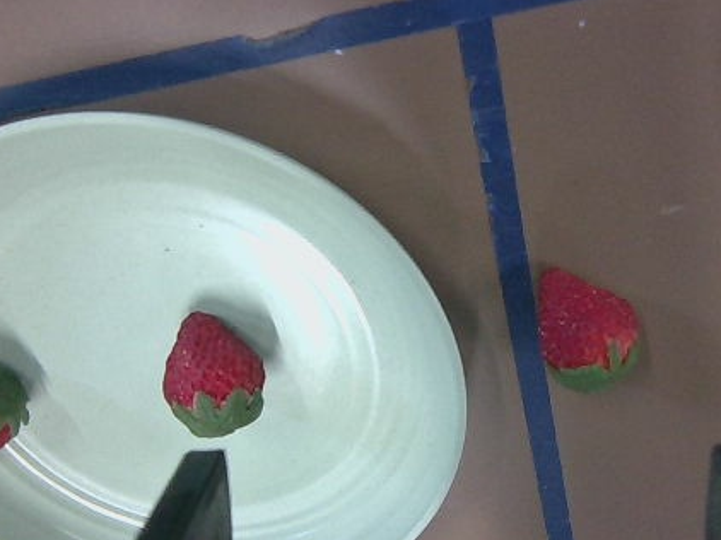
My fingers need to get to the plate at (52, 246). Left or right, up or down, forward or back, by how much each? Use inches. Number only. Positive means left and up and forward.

4.9, 1.0, 3.7

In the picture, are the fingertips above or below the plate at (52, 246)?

below

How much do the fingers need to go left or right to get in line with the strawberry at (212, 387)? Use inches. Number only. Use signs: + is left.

2.9

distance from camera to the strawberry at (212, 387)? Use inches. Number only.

9.5

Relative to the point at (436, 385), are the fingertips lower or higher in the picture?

lower

